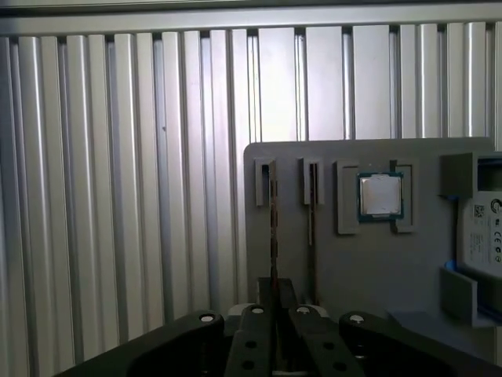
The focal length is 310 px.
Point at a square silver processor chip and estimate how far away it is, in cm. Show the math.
Position in the image: (380, 188)
Opposite edges: (380, 174), (380, 216)
Size in pixels = 216 - 174 = 42 px
Physical size ~ 3.2 cm
Depth = focal length * physical size / size in pixels = 310 * 3.2 / 42 = 23.6 cm
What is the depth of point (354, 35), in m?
0.254
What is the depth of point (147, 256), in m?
0.261
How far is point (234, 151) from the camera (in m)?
0.257
